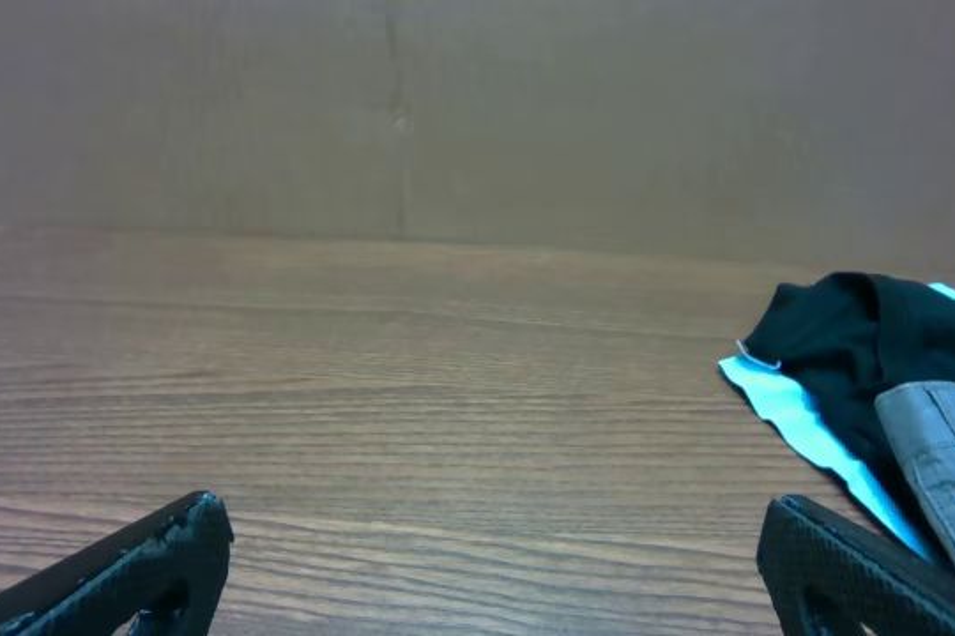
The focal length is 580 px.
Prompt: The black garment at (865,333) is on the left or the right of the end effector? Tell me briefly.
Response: Right!

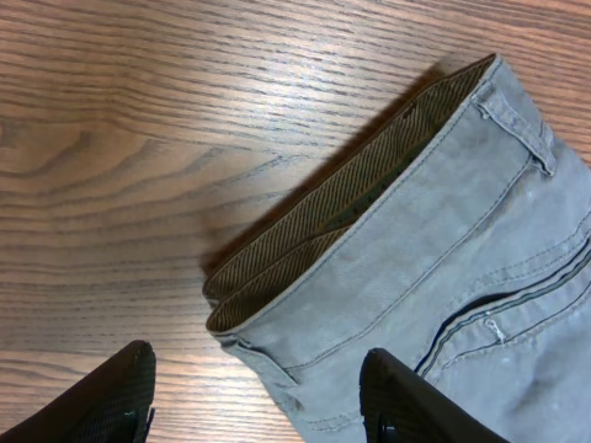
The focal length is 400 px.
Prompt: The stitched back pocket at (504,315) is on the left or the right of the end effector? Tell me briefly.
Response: Right!

